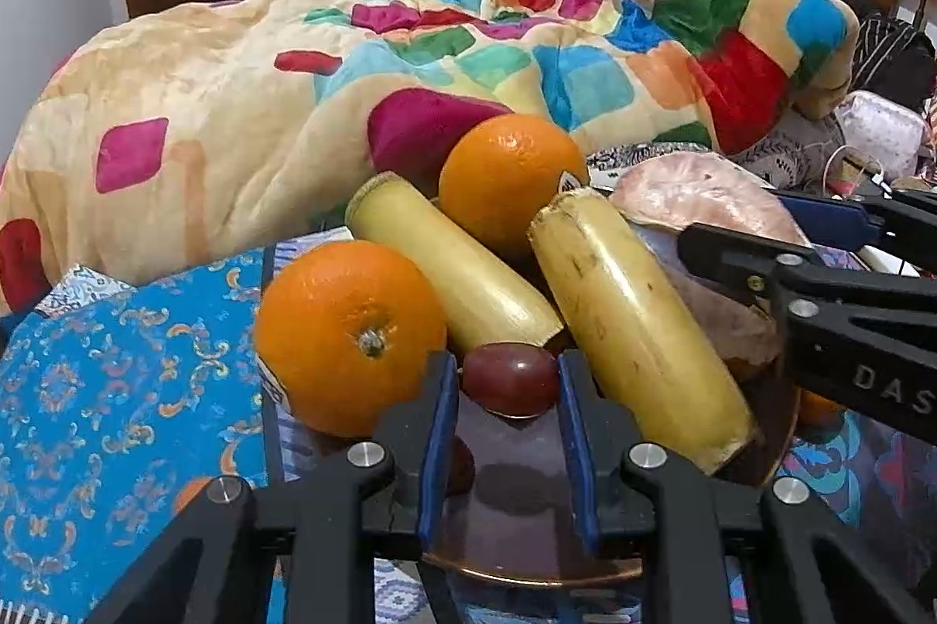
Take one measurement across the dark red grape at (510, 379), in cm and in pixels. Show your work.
Physical span ≈ 1.9 cm
Edge pixels: (510, 343), (510, 419)
Apparent span = 419 − 343 = 76 px
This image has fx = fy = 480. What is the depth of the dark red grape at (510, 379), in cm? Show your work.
Distance = focal length × physical span / apparent span = 480 × 1.9 / 76 = 12.0 cm
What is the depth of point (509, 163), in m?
0.18
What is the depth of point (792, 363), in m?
0.09
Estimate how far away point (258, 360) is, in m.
0.12
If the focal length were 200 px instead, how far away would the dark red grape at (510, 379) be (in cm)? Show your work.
Distance = focal length × physical span / apparent span = 200 × 1.9 / 76 = 5.0 cm
